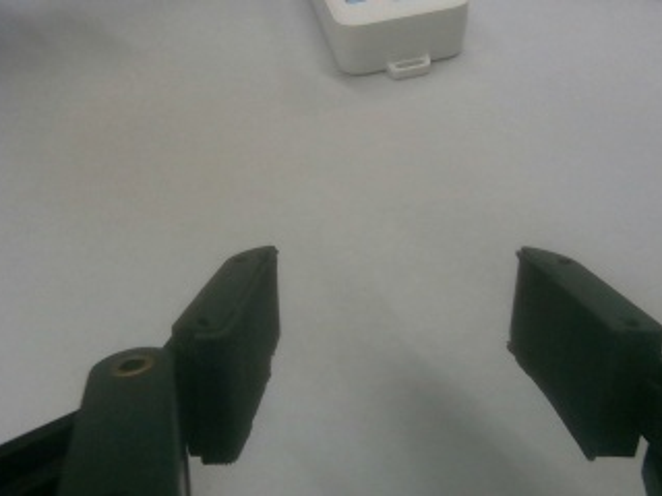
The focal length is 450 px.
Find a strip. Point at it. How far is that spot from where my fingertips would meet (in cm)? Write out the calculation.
Where the fingertips would meet: pixel (392, 273), depth ≈ 11.2 cm
Strip: pixel (392, 32), depth ≈ 21.8 cm
Ahead = object depth − fingertip depth = 21.8 − 11.2 = 10.6 cm
Right of the fingertips ≈ 0.8 cm
Down from the fingertips ≈ -11.2 cm
Straight-line distance = √(ahead² + right² + down²) = √(10.6² + 0.8² + (-11.2)²) = 15.4 cm
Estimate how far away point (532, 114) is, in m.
0.207
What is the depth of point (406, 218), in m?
0.174
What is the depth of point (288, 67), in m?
0.241
